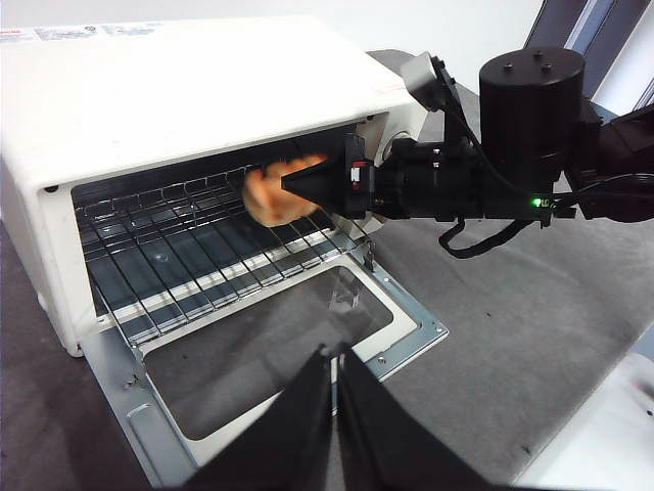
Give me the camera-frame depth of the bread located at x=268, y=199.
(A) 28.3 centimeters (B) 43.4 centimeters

B

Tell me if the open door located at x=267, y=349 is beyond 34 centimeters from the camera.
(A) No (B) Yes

B

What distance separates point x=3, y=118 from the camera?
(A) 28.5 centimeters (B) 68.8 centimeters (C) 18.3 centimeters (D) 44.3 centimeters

A

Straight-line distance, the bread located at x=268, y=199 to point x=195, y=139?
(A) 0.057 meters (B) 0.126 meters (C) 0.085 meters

B

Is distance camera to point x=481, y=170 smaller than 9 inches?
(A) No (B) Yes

A

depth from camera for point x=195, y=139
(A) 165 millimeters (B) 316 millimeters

B

